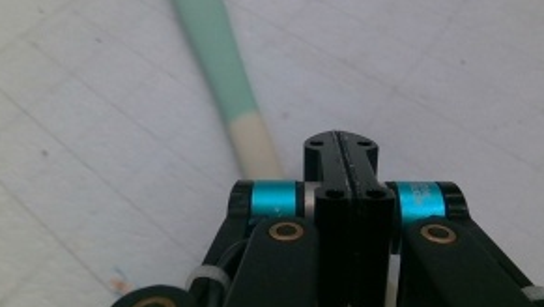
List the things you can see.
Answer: black gripper with blue metallic parts, green and cream stick-like object, whitish surface with faint lines
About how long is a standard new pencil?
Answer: A standard new pencil is about 19 centimetres long.
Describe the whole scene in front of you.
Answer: Your black gripper, with shiny blue parts on both sides, is in the lower part of the view with its fingers together. Beyond it, a blurry stick-like object, pale green with a cream section, lies on a whitish surface marked with faint lines and small specks.
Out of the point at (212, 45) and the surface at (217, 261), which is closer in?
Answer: surface at (217, 261)
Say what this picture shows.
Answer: It shows your black and blue gripper over a pale, lined surface, with a blurry green and cream stick-like object lying ahead.
